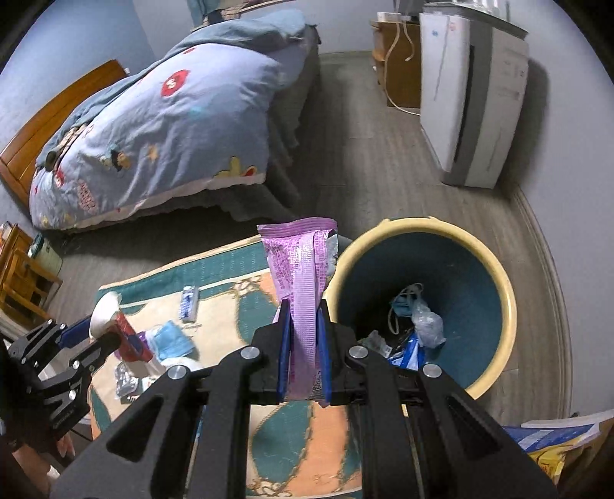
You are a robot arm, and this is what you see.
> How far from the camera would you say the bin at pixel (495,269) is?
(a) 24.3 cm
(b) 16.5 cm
a
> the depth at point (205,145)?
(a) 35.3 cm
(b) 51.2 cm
a
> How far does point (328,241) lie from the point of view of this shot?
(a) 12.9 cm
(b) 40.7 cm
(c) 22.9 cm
a
